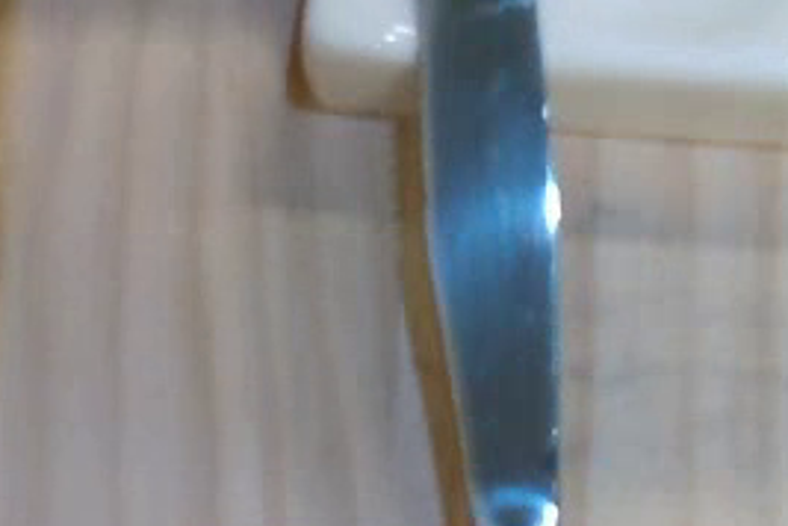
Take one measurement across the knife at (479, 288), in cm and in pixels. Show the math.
Actual size: about 1.5 cm
Edge pixels: (434, 291), (555, 285)
Size in the image = sqrt((555 - 434)^2 + (291 - 285)^2) = 121 px
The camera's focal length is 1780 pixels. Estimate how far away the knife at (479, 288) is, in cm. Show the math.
Depth = focal length * actual size / size in the image = 1780 * 1.5 / 121 = 22.1 cm
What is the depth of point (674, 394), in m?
0.248
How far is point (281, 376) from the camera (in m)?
0.257
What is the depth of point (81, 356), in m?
0.261
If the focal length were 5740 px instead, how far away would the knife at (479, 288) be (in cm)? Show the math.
Depth = focal length * actual size / size in the image = 5740 * 1.5 / 121 = 71.2 cm
